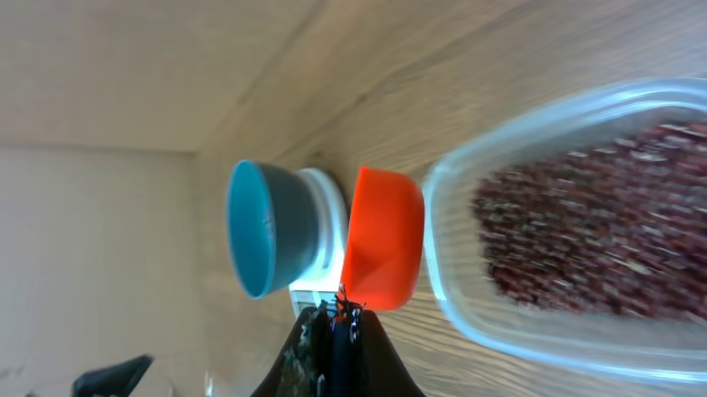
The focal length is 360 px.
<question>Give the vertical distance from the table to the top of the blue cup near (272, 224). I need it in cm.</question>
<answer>10.4</answer>
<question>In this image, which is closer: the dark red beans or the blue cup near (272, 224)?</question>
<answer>dark red beans</answer>
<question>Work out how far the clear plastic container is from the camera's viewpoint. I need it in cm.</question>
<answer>17.5</answer>
